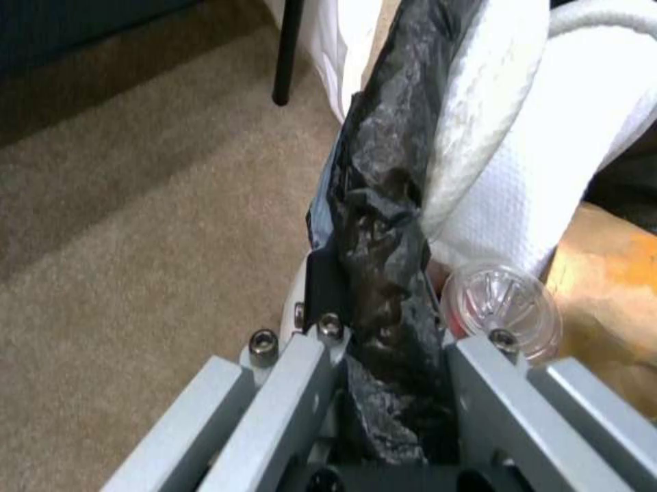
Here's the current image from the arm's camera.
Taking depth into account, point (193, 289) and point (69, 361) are 12.8 centimeters apart.
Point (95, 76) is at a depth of 45.7 centimeters.
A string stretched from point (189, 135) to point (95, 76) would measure 14.0 centimeters.
